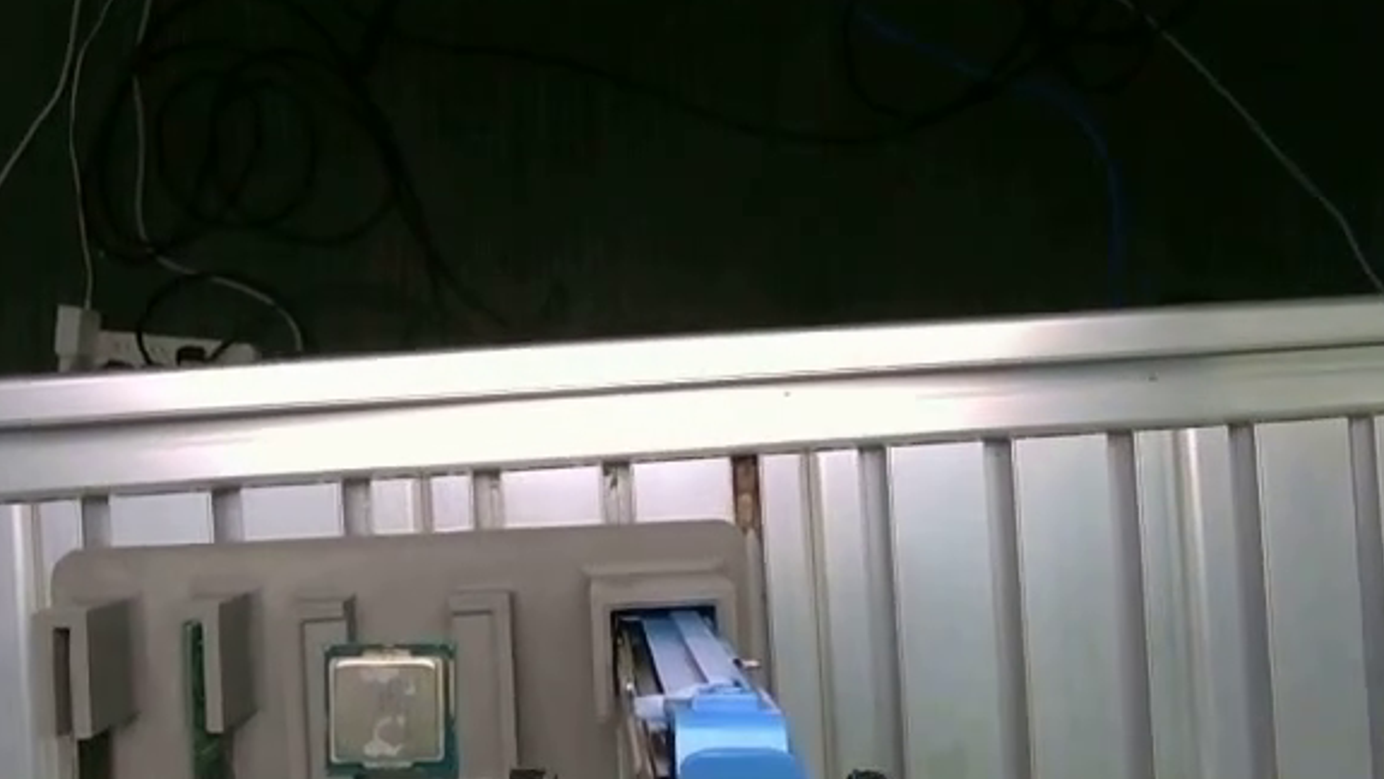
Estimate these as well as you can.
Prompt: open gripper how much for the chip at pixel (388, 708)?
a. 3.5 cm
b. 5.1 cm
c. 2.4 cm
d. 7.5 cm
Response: a

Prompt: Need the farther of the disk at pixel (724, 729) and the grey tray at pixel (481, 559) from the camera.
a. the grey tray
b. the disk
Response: a

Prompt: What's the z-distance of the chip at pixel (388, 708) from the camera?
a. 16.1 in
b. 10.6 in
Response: b

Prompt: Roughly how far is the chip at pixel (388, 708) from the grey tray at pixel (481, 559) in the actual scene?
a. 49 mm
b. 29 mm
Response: a

